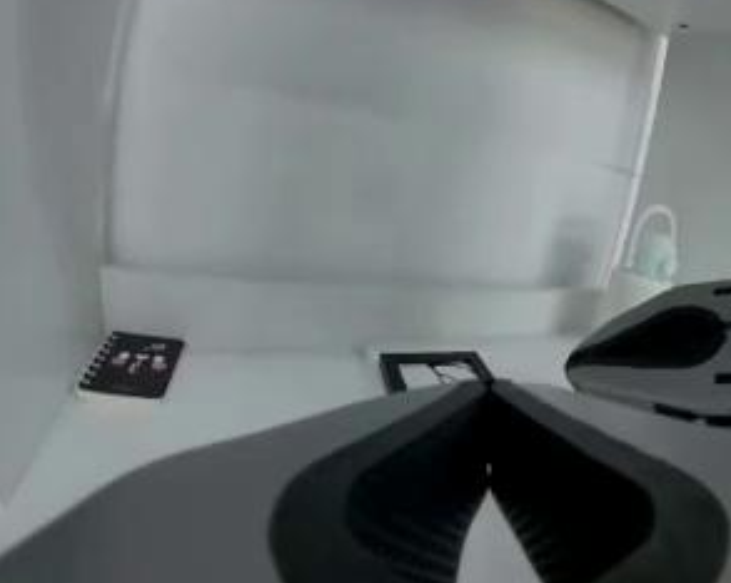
the point at (632, 392) range from camera:
6.3in
closer one (the point at (555, 120), the point at (135, 123)):
The point at (135, 123)
Euclidean distance the point at (555, 120) to the point at (135, 123):
19.9in
depth reading for the point at (392, 208):
17.2in
camera-to-point at (240, 374) distance:
15.7in
sensor-to-point at (669, 28) distance:
12.9in
